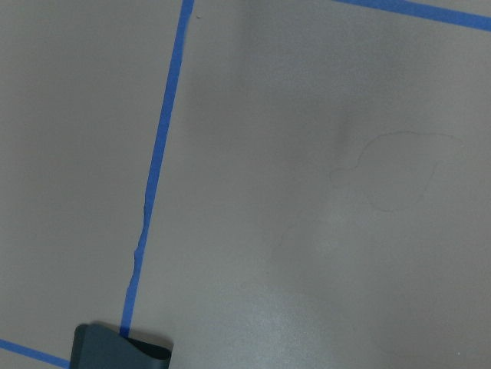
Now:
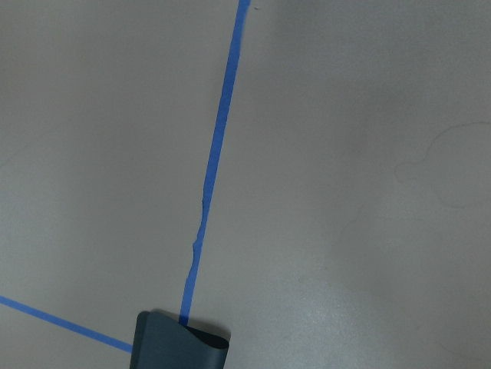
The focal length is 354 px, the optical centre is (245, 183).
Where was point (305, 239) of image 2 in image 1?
[247, 244]
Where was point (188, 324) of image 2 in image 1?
[129, 335]
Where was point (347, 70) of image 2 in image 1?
[285, 80]
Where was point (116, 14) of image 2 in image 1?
[55, 16]
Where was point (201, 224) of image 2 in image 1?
[143, 231]
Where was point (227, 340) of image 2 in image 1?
[169, 349]
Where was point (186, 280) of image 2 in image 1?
[127, 289]
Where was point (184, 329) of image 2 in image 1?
[124, 341]
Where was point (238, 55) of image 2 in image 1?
[180, 62]
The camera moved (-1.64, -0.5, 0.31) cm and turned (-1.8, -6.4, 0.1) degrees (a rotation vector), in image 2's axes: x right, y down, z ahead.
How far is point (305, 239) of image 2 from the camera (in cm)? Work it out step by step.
In image 1: (247, 244)
Lens distortion: small
Without the rotation = (247, 244) rotated by (1.8, 6.4, -0.1) degrees = (287, 233)
Disparity in x = 287 - 305 = -18 px
Pixels from centre = 287 - 245 = 42 px
Depth = (focal length · move right - pixels from centre · move ahead) / disparity = (354 · (-1.64) - 42 · 0.31) / (-18) = (-580.56 - 13.02) / (-18) = -593.58 / (-18) = 33.0 cm
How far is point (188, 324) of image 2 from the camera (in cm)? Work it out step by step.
In image 1: (129, 335)
Lens distortion: small
Without the rotation = (129, 335) rotated by (1.8, 6.4, -0.1) degrees = (173, 318)
Disparity in x = 173 - 188 = -15 px
Pixels from centre = 173 - 245 = -72 px
Depth = (focal length · move right - pixels from centre · move ahead) / disparity = (354 · (-1.64) - (-72) · 0.31) / (-15) = (-580.56 - (-22.32)) / (-15) = -558.24 / (-15) = 37.2 cm
